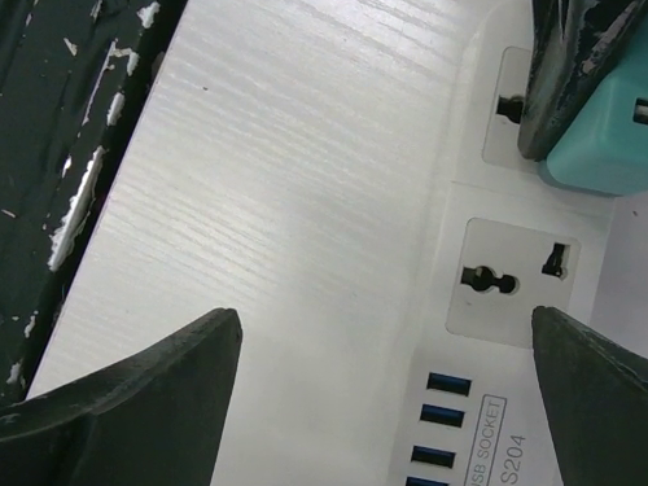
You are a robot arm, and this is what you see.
Judging from the image, how far is the point at x=185, y=145 from the point at x=44, y=171 in metres? No need to be exact. Tell me briefly.
Answer:
Close to 0.05 m.
Estimate the camera's range to the point at x=235, y=403. Give it in metres. No need to be exact. Answer in a sentence.
Answer:
It's 0.21 m away.
Looking from the camera, how much further away is the point at x=456, y=366 than the point at x=635, y=58 in metres? No need to be exact. Tell me briefly.
Answer:
by 0.06 m
what is distance of the point at x=300, y=333 to the camera
Give it in metres. No need to be exact. Tell me briefly.
Answer:
Close to 0.20 m.
From the camera's point of view, is the point at x=44, y=171 more than 0.09 m away? Reply YES or NO.
Answer:
YES
distance from camera to the point at x=185, y=145 in metres? No need to be exact. Tell me briefly.
Answer:
Close to 0.20 m.
I'm wondering how far the point at x=235, y=403 is from the point at x=456, y=366. Give it in metres. No need to be exact. Answer in a sentence.
Answer:
They're about 0.09 m apart.
What's the range from the camera to the point at x=167, y=147 in metres? No need to be exact. Tell me briefly.
Answer:
Maybe 0.20 m.
